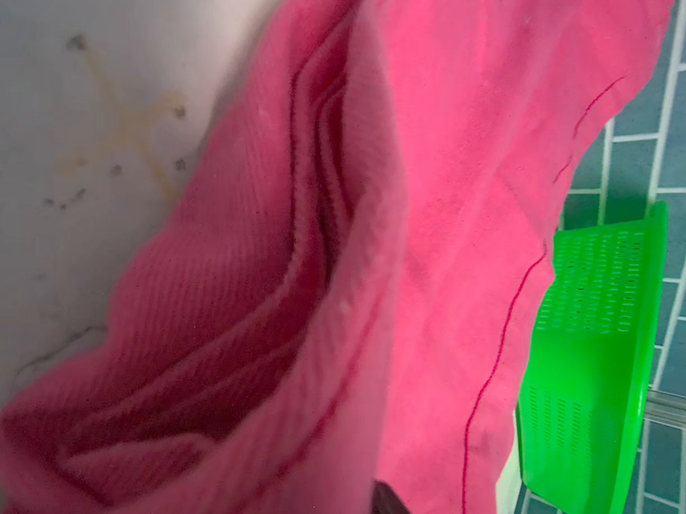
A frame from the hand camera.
**Question:** what is distance of the spot at (x=16, y=55) to the camera
a: 0.05 m b: 0.16 m c: 0.03 m d: 0.09 m
**Answer:** a: 0.05 m

**Question:** Give the depth of the spot at (x=284, y=221) relative to the camera.
a: 0.09 m b: 0.15 m
**Answer:** a: 0.09 m

**Question:** For this image, determine the depth of the spot at (x=235, y=33).
a: 0.09 m b: 0.06 m c: 0.04 m d: 0.03 m
**Answer:** a: 0.09 m

**Question:** Please tell me whether the spot at (x=618, y=416) or the spot at (x=494, y=189) is farther from the camera.
a: the spot at (x=618, y=416) b: the spot at (x=494, y=189)
**Answer:** a: the spot at (x=618, y=416)

